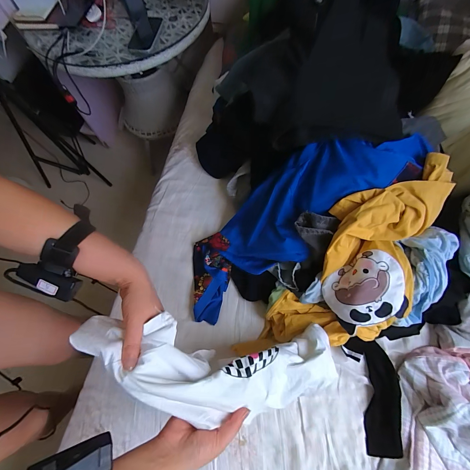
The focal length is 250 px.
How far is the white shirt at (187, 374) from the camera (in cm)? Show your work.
Edges: (74, 348), (337, 372)
Real size ≈ 39.2 cm
Apparent size = √((337 - 74)² + (372 - 348)²) = 264 px
Depth = focal length · real size / apparent size = 250 · 39.2 / 264 = 37.1 cm
